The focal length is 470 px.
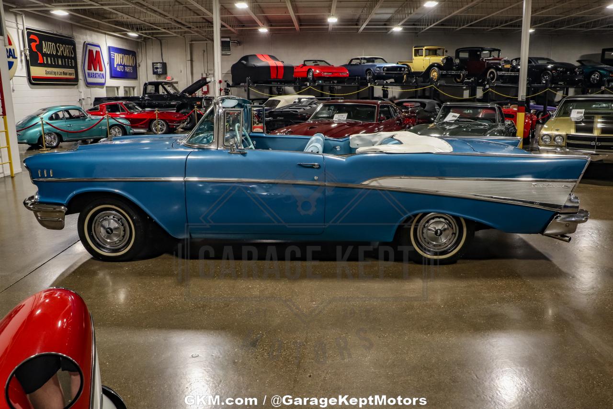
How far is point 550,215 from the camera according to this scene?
4.05 meters

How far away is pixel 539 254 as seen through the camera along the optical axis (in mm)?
4723

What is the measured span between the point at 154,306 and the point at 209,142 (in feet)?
5.34

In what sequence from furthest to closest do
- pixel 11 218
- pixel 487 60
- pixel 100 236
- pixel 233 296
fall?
pixel 487 60
pixel 11 218
pixel 100 236
pixel 233 296

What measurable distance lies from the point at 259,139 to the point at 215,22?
27.0 feet

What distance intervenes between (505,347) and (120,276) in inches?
123

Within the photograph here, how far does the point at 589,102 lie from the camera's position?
9.10 m

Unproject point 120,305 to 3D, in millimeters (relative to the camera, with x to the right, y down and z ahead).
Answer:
(-1413, 764, 3576)

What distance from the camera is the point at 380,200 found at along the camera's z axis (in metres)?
4.10

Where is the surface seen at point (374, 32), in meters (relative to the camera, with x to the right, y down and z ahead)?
(3.87, -9.73, 26.73)

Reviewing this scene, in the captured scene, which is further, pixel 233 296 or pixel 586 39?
pixel 586 39

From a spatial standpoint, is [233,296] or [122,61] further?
[122,61]

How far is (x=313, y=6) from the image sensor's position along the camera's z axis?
20031mm

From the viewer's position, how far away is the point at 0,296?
3.74 meters

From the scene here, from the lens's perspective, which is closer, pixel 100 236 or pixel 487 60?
pixel 100 236

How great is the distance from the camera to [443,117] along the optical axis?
9555 mm

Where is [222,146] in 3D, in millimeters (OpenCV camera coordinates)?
(-771, -532, 4320)

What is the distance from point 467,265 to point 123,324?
9.88ft

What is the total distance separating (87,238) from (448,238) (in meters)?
3.33

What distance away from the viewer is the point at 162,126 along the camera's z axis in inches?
650

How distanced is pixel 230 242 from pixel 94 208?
1.37 metres

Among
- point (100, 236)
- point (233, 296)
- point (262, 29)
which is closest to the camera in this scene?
point (233, 296)

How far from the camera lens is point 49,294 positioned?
5.42 ft
